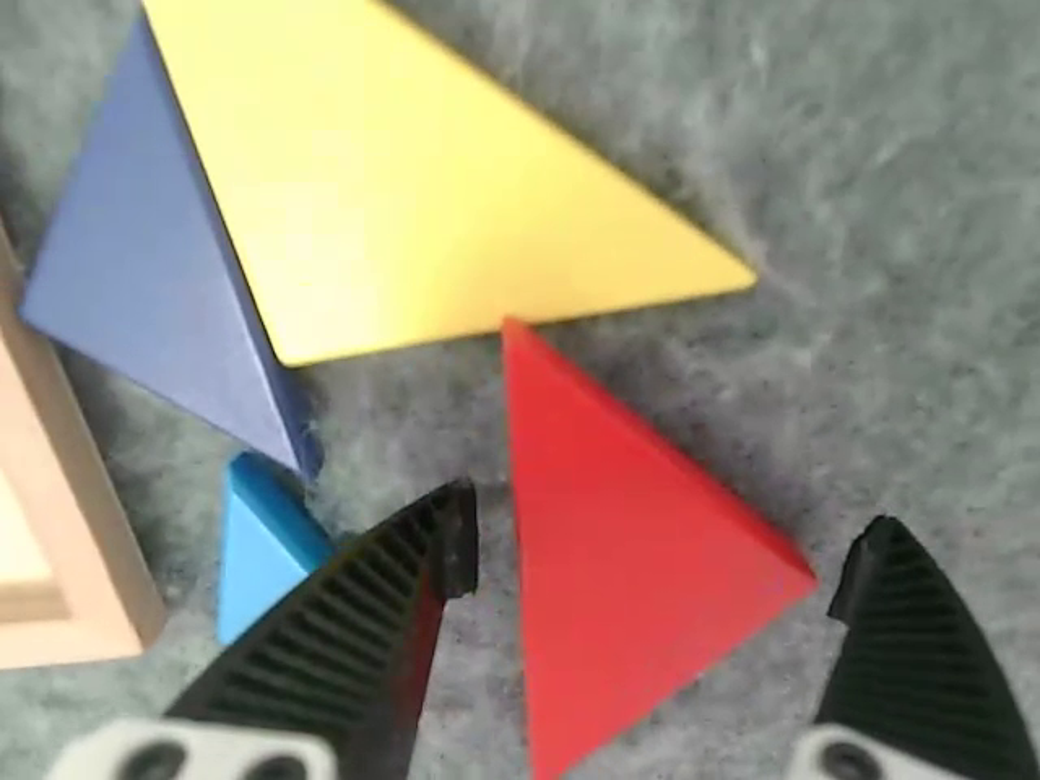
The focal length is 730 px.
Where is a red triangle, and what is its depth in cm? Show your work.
Location: (618, 561)
Endpoints: (517, 550), (784, 533)
Size in pixels = sqrt((784 - 517)^2 + (550 - 533)^2) = 268 px
Physical size ≈ 4.8 cm
Distance = focal length * physical size / size in pixels = 730 * 4.8 / 268 = 13.1 cm
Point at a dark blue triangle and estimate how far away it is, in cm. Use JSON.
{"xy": [155, 277], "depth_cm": 11.3}
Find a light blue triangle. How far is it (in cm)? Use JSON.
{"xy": [262, 545], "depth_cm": 12.8}
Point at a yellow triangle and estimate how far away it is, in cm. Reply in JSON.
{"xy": [408, 181], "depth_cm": 10.6}
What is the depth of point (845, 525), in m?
0.13
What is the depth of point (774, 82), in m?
0.10
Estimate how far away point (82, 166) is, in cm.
10.7
